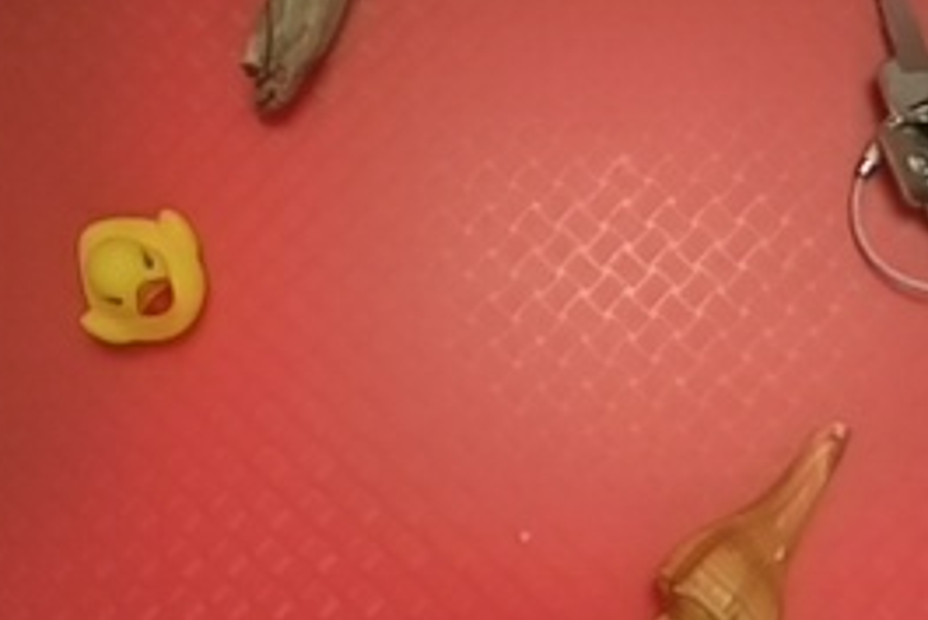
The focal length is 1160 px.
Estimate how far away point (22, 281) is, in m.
0.297
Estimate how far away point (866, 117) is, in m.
0.303
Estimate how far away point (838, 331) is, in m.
0.298
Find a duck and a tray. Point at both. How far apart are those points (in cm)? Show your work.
Duck: pixel (141, 274), depth ~ 28.1 cm
Tray: pixel (541, 324), depth ~ 29.7 cm
Offset in the image plane ~ 9.8 cm
Depth offset = 29.7 - 28.1 = 1.6 cm
Total distance = sqrt(offset in the image plane**2 + depth offset**2) = sqrt(9.8**2 + 1.6**2) = 9.9 cm
